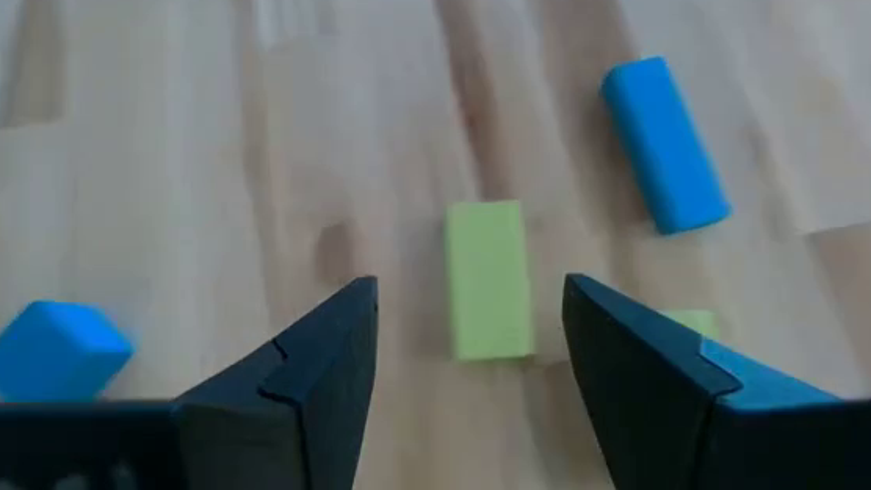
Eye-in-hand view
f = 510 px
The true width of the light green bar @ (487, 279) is 0.031 metres.
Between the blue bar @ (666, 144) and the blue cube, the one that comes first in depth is the blue cube.
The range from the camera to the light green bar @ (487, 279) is 0.197 metres.
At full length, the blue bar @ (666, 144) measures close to 0.075 metres.
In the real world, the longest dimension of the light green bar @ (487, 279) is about 0.061 metres.
